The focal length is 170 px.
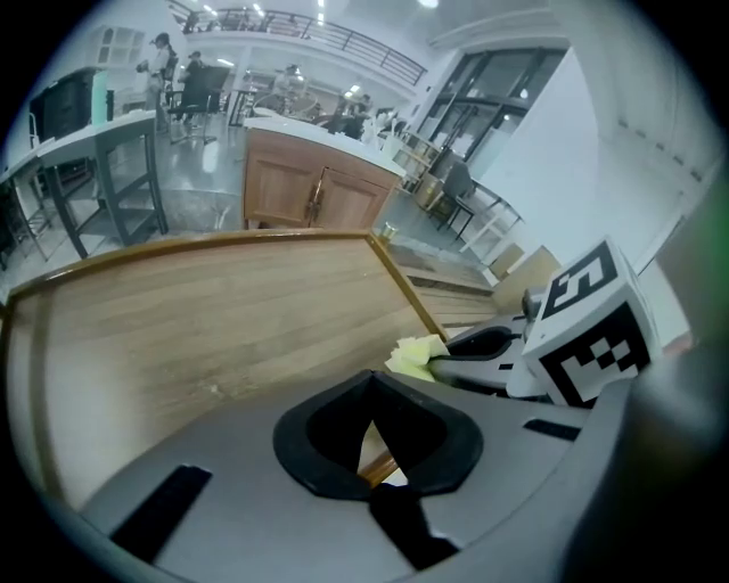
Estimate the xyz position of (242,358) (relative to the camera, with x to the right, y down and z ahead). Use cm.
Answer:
(-11.1, 6.1, 12.5)

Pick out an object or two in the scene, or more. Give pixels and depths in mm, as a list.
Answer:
- cloth (412, 356): 174 mm

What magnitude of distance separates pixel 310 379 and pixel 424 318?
0.170 metres

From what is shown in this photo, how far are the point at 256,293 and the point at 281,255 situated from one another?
6.3cm

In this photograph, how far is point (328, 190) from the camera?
607 millimetres

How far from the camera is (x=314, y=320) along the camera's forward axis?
177 mm

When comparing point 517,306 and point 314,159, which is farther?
point 517,306

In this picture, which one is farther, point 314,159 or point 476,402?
point 314,159

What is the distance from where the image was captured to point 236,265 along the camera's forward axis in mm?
167

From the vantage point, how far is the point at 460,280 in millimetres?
1543

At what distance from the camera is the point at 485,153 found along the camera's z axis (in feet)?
7.517

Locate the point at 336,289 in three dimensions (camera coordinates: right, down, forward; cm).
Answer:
(-4.0, 0.1, 21.3)

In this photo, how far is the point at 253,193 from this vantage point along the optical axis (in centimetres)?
52.9

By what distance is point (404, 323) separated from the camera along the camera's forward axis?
0.226 metres

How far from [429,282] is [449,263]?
1.647 feet

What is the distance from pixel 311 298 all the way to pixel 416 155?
9.620 feet

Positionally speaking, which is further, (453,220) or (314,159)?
(453,220)

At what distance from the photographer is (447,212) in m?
2.183
